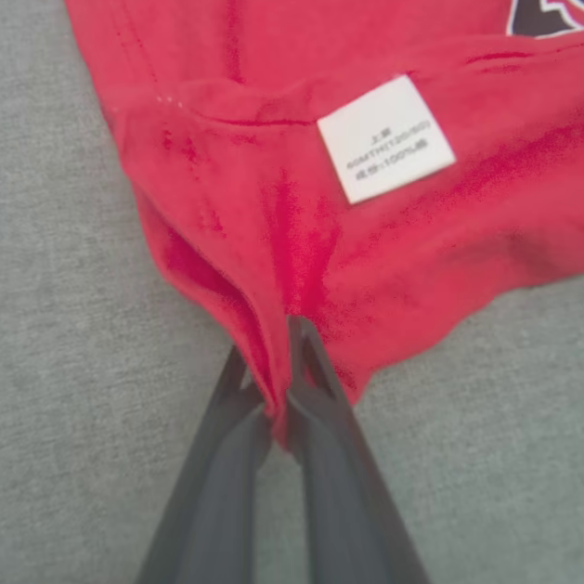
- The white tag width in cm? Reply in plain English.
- Roughly 3.0 centimetres.
